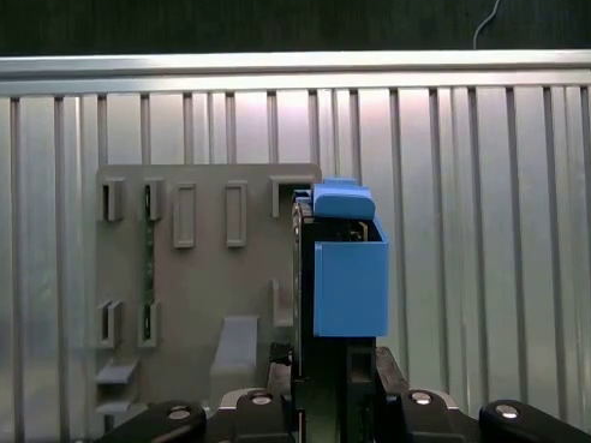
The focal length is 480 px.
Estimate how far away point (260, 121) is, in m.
0.451
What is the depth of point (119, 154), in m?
0.439
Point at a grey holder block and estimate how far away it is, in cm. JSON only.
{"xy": [234, 367], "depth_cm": 30.3}
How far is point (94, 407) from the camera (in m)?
0.429
